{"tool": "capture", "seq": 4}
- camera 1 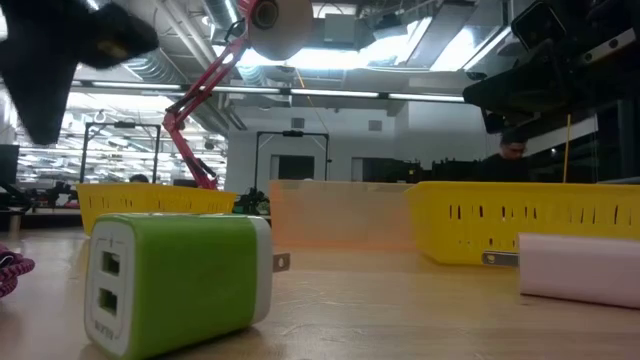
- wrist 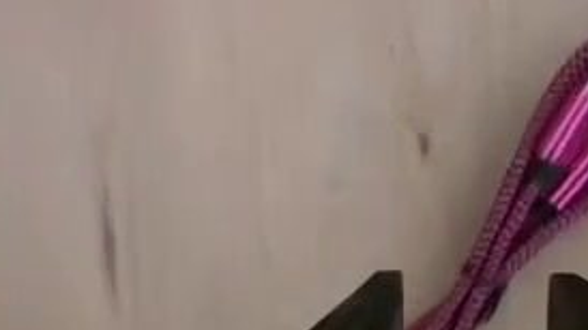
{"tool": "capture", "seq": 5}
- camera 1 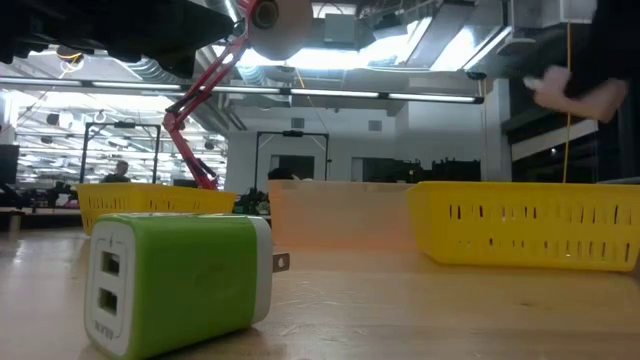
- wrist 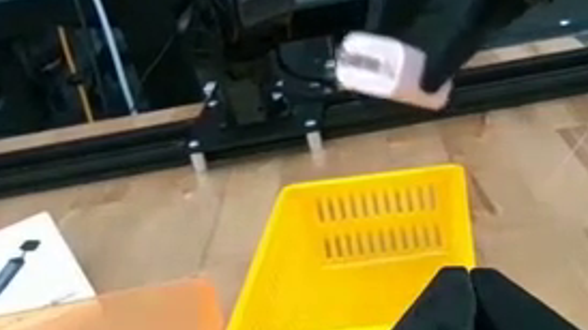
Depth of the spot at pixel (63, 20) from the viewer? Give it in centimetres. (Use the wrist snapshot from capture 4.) 19.5
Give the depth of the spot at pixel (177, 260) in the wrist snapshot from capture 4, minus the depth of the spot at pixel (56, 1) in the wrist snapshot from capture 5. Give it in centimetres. -76.7
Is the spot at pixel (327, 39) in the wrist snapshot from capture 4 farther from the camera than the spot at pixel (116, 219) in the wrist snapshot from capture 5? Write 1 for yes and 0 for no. 0
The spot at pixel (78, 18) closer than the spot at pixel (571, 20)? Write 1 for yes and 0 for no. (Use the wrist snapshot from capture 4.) 0
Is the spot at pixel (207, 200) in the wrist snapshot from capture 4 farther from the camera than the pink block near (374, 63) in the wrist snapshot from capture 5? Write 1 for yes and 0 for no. 0
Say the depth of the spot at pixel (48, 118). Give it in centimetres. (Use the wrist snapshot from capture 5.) 237.4
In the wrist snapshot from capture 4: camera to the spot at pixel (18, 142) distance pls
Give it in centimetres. 19.9
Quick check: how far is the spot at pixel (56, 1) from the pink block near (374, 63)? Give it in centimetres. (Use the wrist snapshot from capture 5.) 72.1
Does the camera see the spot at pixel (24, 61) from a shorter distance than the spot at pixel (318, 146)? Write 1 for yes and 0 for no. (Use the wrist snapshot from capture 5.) 0
